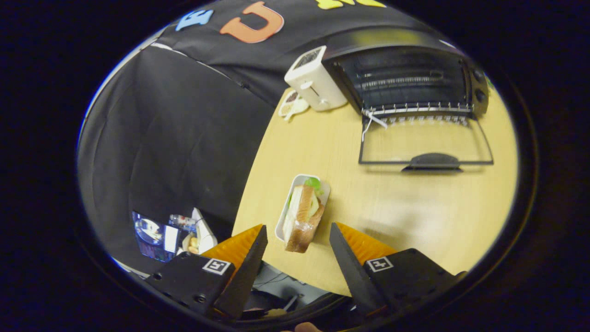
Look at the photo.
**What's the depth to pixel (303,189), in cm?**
Roughly 24.8 cm from the viewpoint.

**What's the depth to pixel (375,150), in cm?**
Roughly 28.8 cm from the viewpoint.

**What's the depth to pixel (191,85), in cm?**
Roughly 49.9 cm from the viewpoint.

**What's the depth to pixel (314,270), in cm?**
Roughly 26.3 cm from the viewpoint.

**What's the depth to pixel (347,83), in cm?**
Roughly 24.1 cm from the viewpoint.

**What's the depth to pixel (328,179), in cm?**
Roughly 34.4 cm from the viewpoint.

